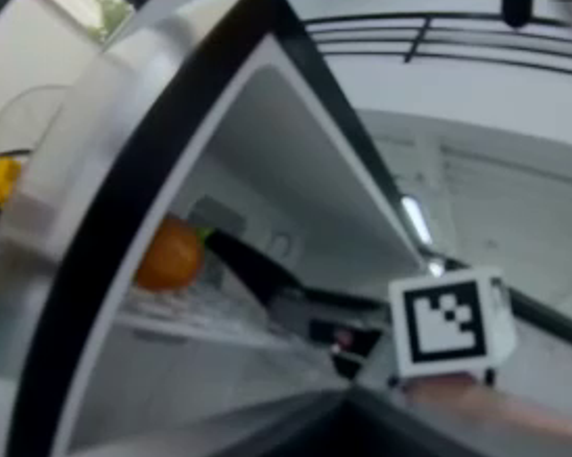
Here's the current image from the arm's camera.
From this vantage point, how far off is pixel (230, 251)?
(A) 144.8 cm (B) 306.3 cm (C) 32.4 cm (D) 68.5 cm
(C)
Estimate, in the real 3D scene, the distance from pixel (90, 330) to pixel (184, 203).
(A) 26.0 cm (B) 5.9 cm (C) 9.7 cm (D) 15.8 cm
(A)
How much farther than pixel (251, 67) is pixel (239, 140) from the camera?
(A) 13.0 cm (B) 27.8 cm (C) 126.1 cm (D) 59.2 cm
(A)
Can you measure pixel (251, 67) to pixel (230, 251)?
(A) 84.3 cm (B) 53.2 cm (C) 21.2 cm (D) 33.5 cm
(C)
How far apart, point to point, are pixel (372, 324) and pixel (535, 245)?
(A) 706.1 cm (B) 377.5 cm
(B)
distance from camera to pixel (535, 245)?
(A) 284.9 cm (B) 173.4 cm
(A)
